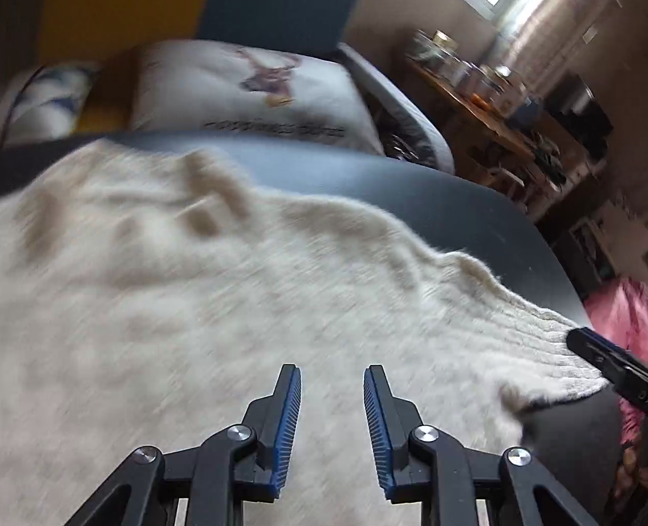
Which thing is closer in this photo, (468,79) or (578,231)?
(468,79)

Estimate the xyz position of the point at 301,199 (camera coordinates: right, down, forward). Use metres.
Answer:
(-0.016, -0.045, 0.221)

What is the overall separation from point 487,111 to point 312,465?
1.376 metres

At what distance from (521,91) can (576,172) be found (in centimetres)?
85.9

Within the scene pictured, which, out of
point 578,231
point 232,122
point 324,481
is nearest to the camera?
point 324,481

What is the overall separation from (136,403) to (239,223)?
120mm

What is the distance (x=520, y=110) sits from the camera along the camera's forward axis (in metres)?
1.325

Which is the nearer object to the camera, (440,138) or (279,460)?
(279,460)

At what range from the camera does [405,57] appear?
1.031 metres

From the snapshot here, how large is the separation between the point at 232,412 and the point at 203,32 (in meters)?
0.746

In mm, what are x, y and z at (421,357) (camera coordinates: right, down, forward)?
(64, 62, 194)

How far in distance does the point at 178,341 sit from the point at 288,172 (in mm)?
178

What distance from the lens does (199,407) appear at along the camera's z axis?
0.122 meters

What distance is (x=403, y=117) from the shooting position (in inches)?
24.02

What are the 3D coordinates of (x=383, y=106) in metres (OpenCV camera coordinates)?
(0.134, -0.363, 0.655)

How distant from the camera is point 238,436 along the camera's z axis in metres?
0.074

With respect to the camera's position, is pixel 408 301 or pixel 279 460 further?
pixel 408 301

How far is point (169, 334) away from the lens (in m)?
0.135

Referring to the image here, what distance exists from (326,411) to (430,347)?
9.3cm

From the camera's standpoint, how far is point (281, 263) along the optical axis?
189 millimetres

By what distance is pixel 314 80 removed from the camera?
0.588 meters

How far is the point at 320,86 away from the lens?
59.2cm

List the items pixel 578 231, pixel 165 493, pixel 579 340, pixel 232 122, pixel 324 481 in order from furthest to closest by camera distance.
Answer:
pixel 578 231 → pixel 232 122 → pixel 579 340 → pixel 324 481 → pixel 165 493
